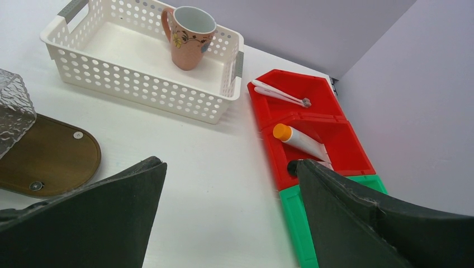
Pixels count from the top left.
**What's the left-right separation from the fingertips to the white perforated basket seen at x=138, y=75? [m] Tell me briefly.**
Just about 0.144 m left.

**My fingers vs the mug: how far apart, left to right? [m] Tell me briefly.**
Estimate: 0.078 m left.

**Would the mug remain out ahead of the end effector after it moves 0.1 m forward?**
yes

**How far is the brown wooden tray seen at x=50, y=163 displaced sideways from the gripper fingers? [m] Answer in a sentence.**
That's 0.226 m left.

